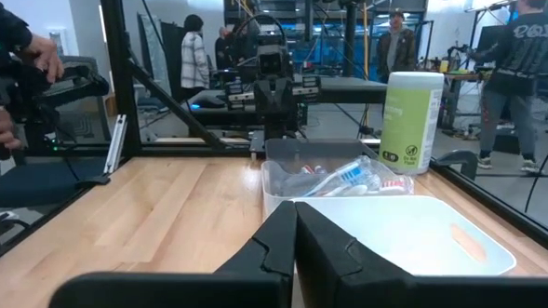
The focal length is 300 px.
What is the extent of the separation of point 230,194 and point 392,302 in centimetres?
47.0

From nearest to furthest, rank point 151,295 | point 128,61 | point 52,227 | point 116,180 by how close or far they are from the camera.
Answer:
point 151,295 → point 52,227 → point 116,180 → point 128,61

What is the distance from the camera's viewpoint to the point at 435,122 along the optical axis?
1.892 ft

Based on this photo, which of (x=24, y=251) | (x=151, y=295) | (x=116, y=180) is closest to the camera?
(x=151, y=295)

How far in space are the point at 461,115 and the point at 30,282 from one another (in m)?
3.537

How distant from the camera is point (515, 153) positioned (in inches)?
102.33

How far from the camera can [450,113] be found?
3.145 m

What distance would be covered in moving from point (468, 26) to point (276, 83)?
12.286 feet

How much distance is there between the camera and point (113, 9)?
24.29 inches

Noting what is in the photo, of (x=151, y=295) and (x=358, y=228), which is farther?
(x=358, y=228)

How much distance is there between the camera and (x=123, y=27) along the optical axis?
2.063 ft

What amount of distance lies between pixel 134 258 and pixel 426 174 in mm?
532

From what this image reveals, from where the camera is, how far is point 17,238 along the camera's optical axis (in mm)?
373

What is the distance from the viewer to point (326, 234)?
76 millimetres

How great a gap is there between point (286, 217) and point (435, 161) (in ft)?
1.961

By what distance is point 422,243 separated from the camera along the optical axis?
34.8 cm

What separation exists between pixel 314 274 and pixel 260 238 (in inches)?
0.62

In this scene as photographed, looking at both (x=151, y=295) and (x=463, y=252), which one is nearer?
(x=151, y=295)

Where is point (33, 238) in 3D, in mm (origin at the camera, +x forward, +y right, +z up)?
(377, -310, -109)

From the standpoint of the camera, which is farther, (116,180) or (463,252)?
(116,180)

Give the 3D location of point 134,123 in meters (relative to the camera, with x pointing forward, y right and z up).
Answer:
(0.656, -0.307, 0.067)

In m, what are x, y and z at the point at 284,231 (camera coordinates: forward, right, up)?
(0.077, 0.003, -0.020)

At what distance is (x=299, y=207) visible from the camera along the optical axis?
0.097 meters
